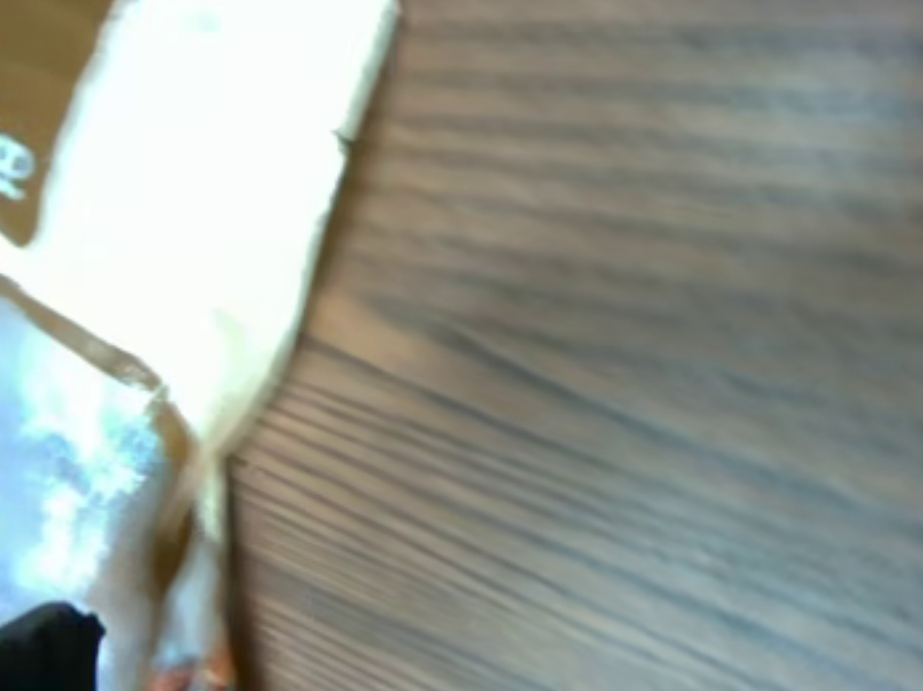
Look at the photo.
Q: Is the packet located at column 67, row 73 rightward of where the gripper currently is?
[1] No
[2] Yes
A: [1] No
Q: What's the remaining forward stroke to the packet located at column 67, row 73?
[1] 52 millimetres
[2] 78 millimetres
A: [2] 78 millimetres
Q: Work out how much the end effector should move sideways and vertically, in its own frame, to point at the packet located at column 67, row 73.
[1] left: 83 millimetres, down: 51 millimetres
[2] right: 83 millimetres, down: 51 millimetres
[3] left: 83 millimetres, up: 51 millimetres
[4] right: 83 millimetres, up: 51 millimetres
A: [3] left: 83 millimetres, up: 51 millimetres
